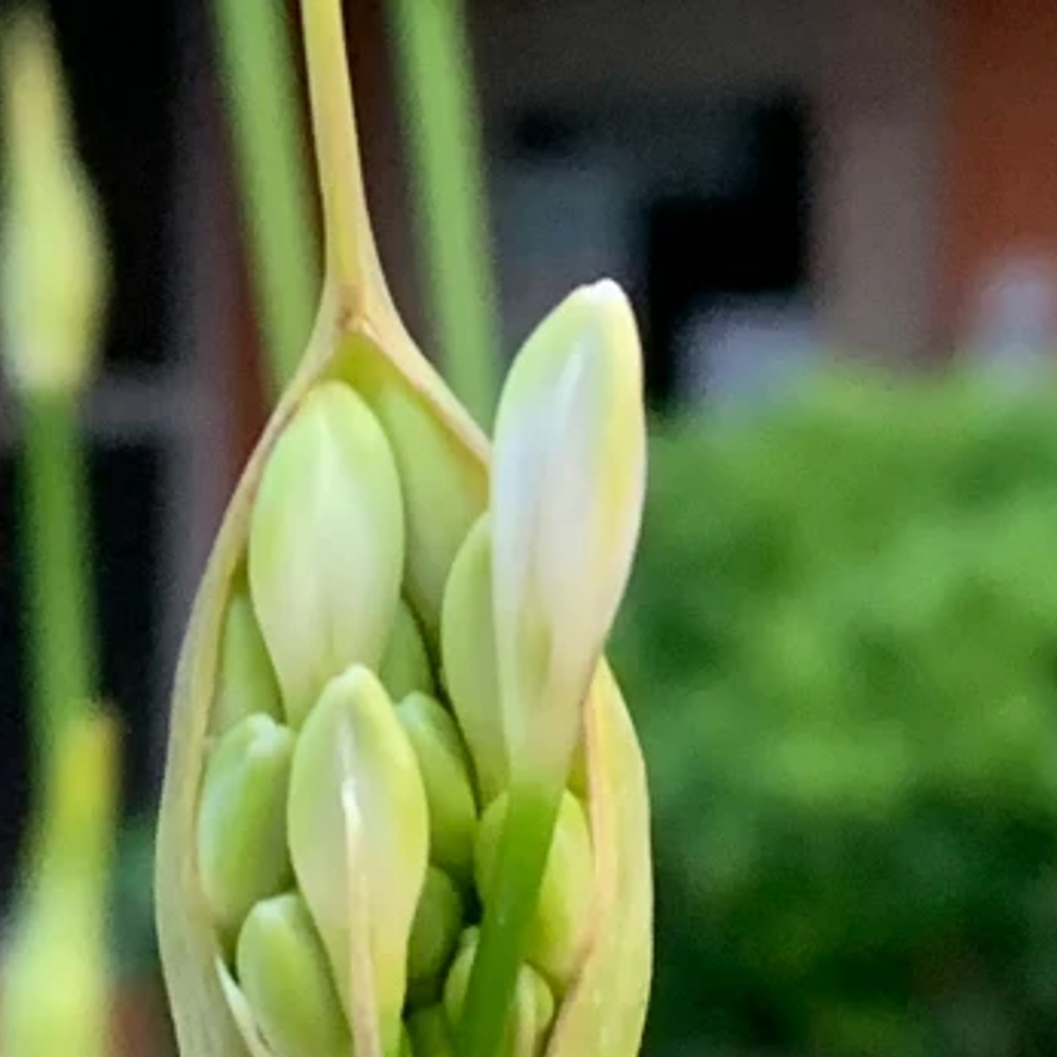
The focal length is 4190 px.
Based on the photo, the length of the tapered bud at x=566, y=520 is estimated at 23 mm.
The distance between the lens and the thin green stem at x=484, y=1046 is 189 mm.
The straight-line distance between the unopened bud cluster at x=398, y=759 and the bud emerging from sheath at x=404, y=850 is 4 mm.
